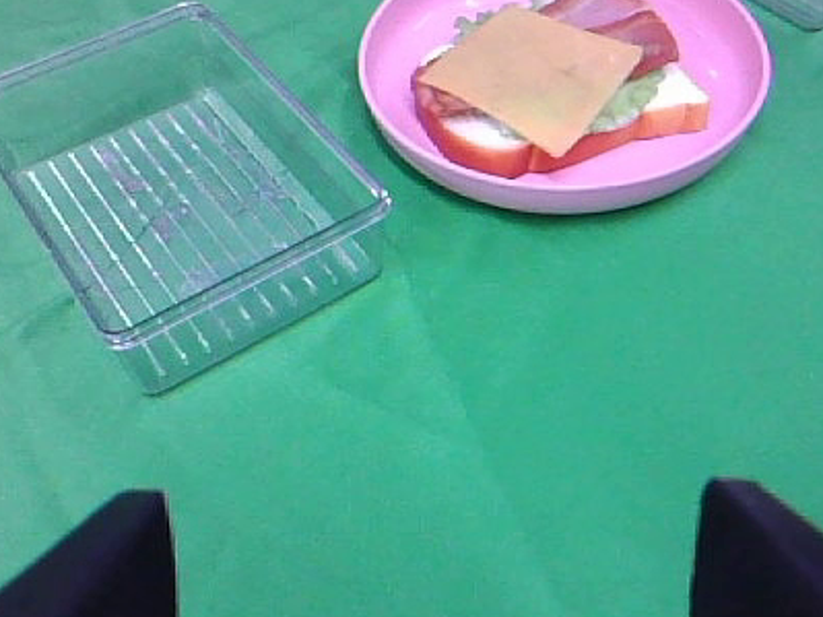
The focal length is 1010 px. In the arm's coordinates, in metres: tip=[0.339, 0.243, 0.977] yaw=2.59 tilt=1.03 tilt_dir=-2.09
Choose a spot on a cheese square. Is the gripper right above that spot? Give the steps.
Cheese square: at (527, 67)
Where the gripper would land: below the image
Offset right in the image ≈ 0.044 m
Offset up in the image ≈ 0.360 m
Image right, in the arm's axes = (cos(yaw), sin(yaw)) = (cos(2.59), sin(2.59)) = (-0.852, 0.524)
Image up, in the arm's axes = (-sin(yaw), cos(yaw)) = (-0.524, -0.852)
Move = offset right × image right + offset up × image up = 0.044 × (-0.852, 0.524) + 0.360 × (-0.524, -0.852) = (-0.226, -0.284) m
Target = tip + move = (0.339, 0.243) + (-0.226, -0.284) = (0.113, -0.041) m
Length of the move = √((-0.226)² + (-0.284)²) = 0.363 m
Lined up (within 0.02 m)? 0.363 ≥ 0.02, so no
